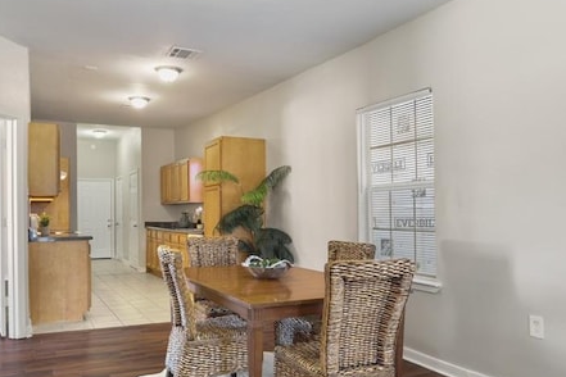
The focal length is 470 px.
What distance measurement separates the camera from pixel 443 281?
3.56m

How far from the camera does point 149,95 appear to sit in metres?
6.01

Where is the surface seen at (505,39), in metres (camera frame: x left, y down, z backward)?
(-1.40, -0.95, -3.21)

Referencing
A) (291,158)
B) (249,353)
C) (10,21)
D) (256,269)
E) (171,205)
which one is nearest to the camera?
(249,353)

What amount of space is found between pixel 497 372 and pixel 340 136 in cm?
238

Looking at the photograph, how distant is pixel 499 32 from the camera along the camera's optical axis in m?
3.24

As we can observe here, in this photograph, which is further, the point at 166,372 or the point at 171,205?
the point at 171,205

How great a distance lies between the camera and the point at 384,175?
4.20m

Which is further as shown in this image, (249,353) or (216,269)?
(216,269)

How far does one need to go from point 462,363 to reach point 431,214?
3.57 feet

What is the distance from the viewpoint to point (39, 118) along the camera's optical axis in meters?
7.23

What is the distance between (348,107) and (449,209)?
1470 millimetres

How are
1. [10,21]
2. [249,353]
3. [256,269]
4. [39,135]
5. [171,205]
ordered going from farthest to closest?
[171,205] → [39,135] → [10,21] → [256,269] → [249,353]

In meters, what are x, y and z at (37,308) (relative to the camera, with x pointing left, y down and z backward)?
(2.40, 1.18, -4.31)

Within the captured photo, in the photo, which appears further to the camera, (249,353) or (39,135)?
(39,135)

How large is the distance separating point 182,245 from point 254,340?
487cm

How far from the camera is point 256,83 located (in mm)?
5613

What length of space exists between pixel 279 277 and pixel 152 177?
643cm

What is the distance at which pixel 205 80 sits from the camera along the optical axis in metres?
5.39

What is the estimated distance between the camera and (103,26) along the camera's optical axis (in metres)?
3.70

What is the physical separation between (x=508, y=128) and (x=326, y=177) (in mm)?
1908

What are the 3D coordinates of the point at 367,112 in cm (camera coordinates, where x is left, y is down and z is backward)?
(-74, -68, -433)

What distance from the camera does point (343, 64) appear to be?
4.60m
